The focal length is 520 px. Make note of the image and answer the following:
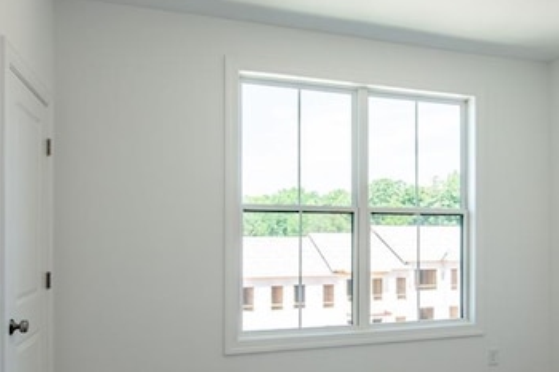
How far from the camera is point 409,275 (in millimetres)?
3780

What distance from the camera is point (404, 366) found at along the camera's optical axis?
359 centimetres

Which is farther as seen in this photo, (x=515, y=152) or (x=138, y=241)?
(x=515, y=152)

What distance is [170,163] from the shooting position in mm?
3364

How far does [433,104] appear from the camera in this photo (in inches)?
157

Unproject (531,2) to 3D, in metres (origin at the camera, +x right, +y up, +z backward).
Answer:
(1.51, 1.10, -3.07)

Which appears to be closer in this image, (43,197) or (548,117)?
(43,197)

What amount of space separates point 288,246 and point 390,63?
4.95ft

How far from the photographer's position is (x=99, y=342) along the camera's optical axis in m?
3.16

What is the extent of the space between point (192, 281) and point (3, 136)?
4.58ft

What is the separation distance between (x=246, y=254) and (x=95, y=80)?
1.37 meters

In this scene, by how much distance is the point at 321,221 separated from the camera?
3.65 meters

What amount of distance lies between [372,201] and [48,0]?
2.29 meters

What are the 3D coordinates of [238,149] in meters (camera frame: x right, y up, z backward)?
(-0.24, 0.23, -3.49)

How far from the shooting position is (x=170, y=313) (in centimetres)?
326

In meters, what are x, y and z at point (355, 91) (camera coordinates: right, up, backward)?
(0.56, 0.67, -3.79)

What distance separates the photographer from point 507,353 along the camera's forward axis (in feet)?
12.4

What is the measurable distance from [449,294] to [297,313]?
1226 mm

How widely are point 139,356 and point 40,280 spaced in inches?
28.7

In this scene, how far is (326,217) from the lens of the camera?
367cm
